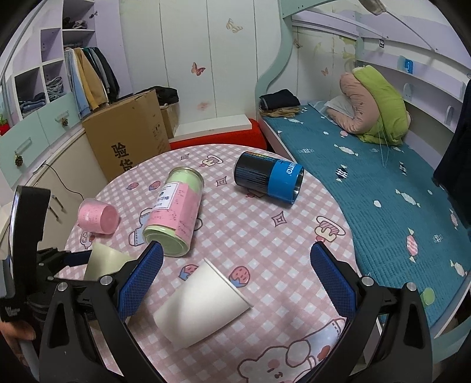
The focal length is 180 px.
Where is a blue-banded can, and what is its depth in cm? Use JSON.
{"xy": [278, 178], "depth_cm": 27.4}
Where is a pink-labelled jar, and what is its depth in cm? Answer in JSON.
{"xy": [99, 217], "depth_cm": 25.0}
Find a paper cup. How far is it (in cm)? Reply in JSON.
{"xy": [206, 301], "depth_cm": 14.2}
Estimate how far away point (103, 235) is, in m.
0.282
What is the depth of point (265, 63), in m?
1.324
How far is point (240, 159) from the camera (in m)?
0.309
